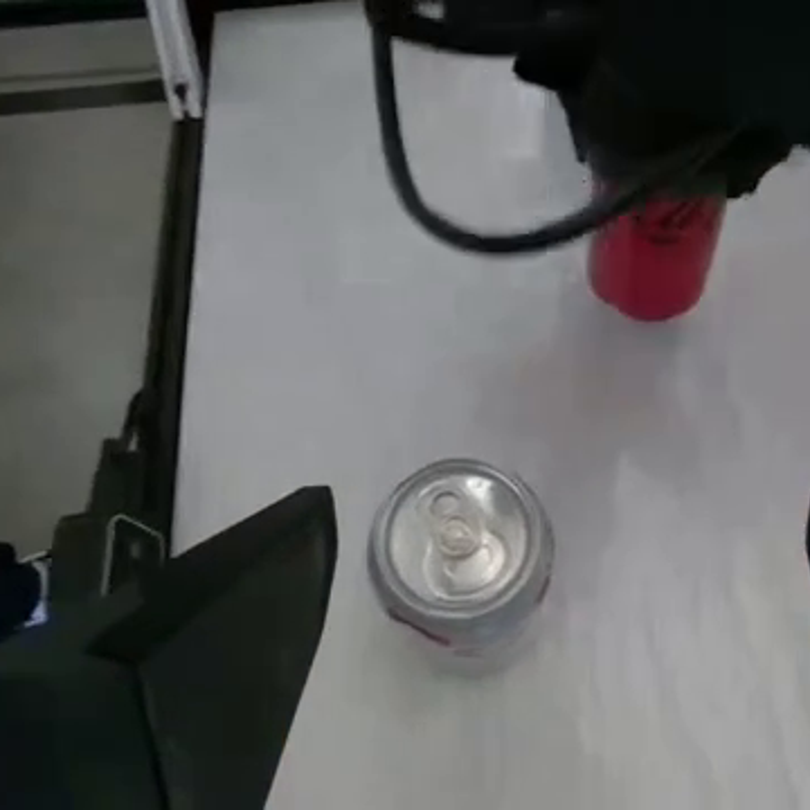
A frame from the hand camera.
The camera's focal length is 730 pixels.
The silver can near <462, 543> is approximately 6.2 centimeters in width.
Comparing the red can near <653, 250> and the silver can near <462, 543>, the smaller distance from the camera belongs to the silver can.
